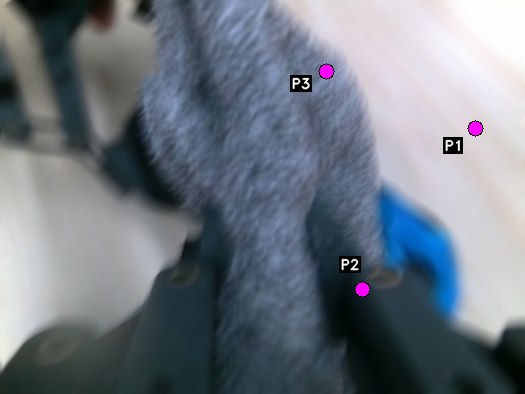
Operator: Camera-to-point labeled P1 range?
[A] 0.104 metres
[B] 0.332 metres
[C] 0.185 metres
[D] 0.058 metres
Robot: C
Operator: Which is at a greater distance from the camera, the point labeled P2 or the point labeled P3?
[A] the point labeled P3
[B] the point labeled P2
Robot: A
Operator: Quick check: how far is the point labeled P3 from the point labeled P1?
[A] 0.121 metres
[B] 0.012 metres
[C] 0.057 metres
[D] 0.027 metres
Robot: A
